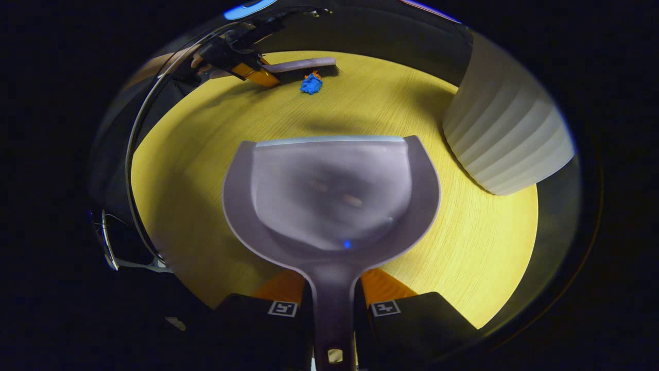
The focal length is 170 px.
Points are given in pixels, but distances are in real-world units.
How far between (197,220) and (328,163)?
0.193 m

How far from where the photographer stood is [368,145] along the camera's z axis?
17.4 centimetres

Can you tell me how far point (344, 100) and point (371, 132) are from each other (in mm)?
89

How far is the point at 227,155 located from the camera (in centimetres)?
20.0

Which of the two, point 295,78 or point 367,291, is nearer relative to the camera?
point 367,291

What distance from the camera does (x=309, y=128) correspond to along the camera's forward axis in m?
0.206

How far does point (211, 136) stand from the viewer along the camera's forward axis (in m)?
0.223

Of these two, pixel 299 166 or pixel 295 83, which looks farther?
pixel 295 83

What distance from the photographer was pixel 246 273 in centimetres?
13.9

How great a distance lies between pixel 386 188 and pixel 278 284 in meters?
0.142

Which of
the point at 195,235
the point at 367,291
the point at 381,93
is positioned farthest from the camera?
the point at 381,93

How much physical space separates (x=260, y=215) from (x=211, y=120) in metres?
0.268

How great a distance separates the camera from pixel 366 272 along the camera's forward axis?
0.366 feet

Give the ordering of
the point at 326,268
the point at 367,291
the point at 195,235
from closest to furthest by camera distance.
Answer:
1. the point at 367,291
2. the point at 326,268
3. the point at 195,235

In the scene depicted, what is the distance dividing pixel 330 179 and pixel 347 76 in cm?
27.3

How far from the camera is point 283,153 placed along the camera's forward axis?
178mm

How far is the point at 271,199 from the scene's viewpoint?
0.544ft

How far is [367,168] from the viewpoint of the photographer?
0.172 m

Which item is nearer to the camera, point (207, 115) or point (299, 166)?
point (299, 166)

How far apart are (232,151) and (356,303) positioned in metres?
0.244

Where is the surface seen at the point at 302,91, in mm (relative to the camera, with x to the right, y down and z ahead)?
(-50, -199, 246)

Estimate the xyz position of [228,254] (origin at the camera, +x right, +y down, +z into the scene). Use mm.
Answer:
(-116, 84, 148)

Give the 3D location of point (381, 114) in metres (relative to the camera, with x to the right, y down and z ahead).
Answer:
(0.075, -0.126, 0.211)
